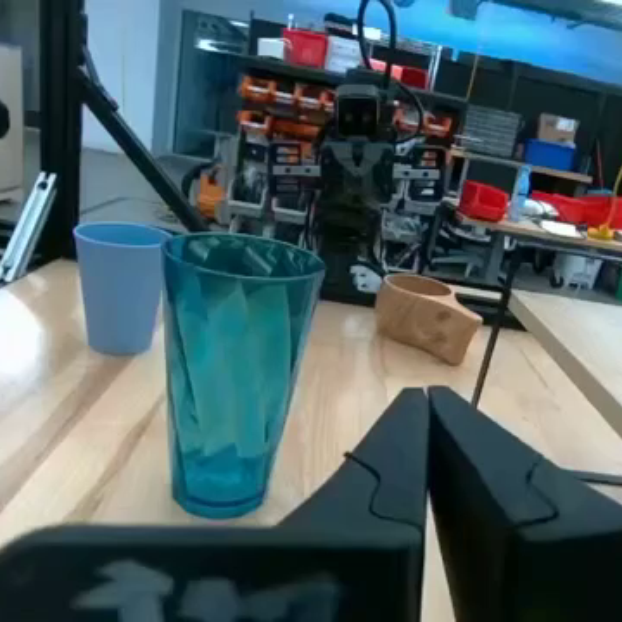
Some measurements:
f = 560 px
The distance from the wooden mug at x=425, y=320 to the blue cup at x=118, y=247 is 32.6 centimeters.
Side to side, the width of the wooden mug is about 12.1 centimeters.
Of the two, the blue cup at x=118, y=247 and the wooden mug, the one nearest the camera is the blue cup.
